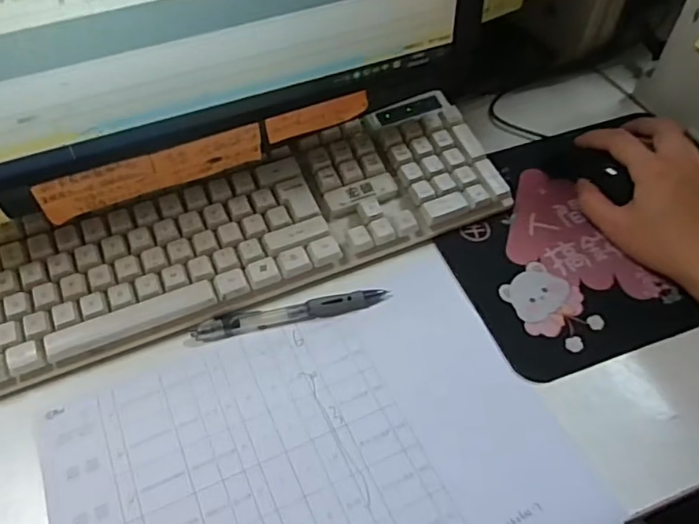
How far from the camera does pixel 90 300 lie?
1.274 feet

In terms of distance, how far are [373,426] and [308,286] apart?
0.386 ft

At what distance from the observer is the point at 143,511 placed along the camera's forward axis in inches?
12.98

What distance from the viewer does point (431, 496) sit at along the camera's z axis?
0.34m

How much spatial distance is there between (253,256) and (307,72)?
134 millimetres

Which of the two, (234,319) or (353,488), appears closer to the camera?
(353,488)

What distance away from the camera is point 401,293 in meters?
0.43

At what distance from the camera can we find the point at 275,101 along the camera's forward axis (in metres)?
0.41

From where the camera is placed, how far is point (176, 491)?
338mm

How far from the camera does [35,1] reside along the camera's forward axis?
298mm

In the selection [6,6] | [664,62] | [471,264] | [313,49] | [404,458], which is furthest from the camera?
[664,62]

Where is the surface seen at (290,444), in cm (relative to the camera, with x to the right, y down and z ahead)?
(-3.7, 11.2, 35.5)

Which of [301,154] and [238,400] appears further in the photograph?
[301,154]

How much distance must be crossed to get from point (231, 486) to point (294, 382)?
0.247 ft

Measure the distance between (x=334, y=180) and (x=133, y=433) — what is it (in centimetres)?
23.1

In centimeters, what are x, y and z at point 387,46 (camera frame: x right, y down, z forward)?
(2.6, -15.1, 40.9)

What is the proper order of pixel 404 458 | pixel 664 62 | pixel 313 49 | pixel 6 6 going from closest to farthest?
pixel 6 6
pixel 404 458
pixel 313 49
pixel 664 62

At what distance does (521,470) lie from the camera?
34.8 centimetres

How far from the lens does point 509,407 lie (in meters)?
0.37

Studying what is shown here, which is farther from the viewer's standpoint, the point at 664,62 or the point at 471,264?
the point at 664,62

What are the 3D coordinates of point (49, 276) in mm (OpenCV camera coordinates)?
(-207, 10, 392)

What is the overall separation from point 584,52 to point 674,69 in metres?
0.10

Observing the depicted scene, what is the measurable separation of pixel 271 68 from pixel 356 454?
0.850 feet
